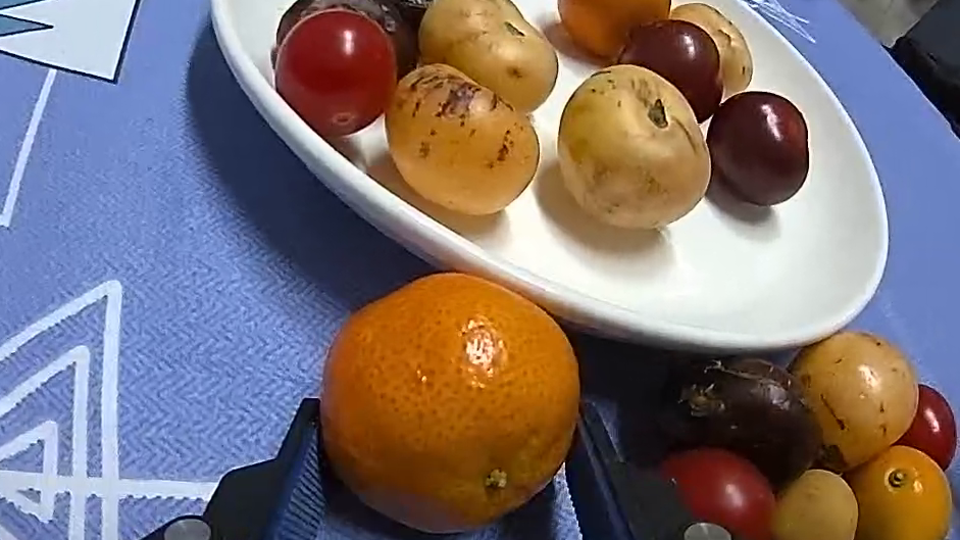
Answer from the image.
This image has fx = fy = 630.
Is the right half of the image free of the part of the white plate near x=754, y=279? No.
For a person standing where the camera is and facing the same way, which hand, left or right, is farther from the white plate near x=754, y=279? Left.
